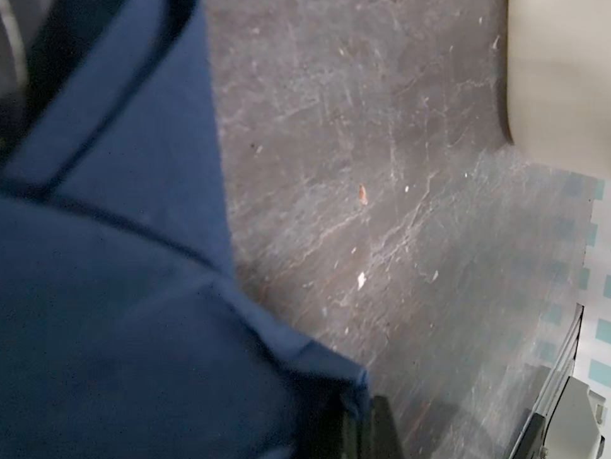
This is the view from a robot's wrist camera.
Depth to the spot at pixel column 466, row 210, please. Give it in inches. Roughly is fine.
about 7 in
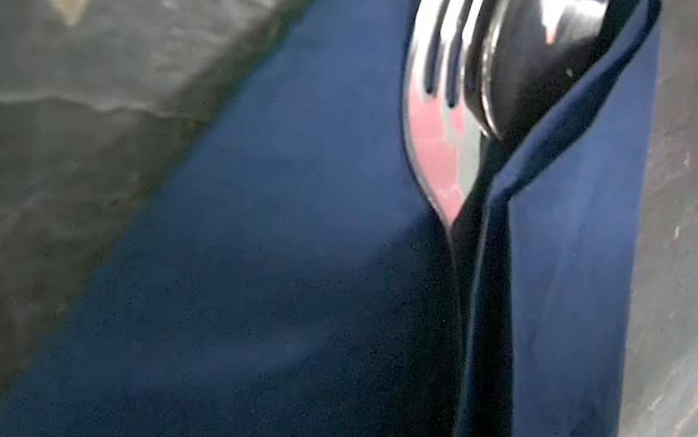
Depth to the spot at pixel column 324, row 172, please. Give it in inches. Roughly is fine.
about 3 in
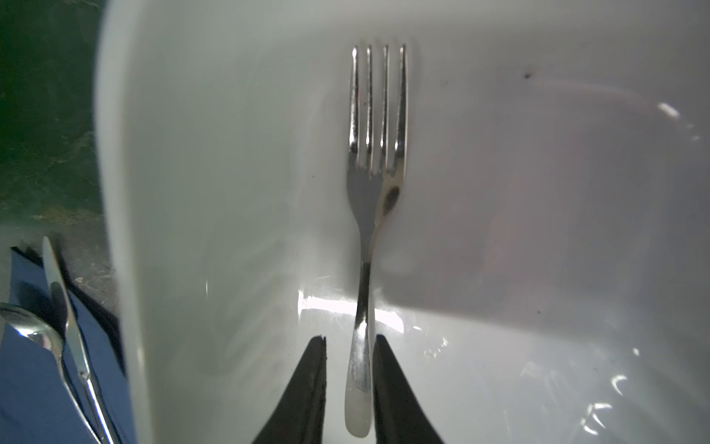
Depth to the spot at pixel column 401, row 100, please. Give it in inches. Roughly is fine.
about 4 in
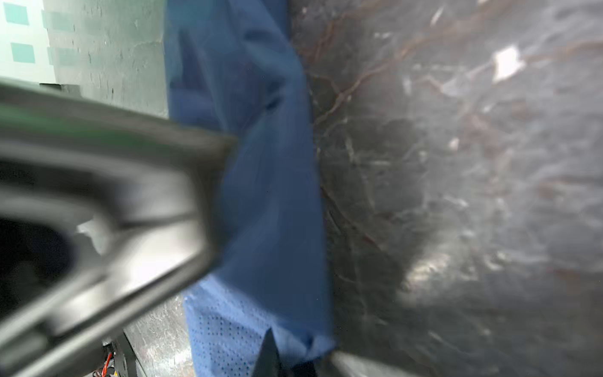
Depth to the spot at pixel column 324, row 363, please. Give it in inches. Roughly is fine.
about 4 in
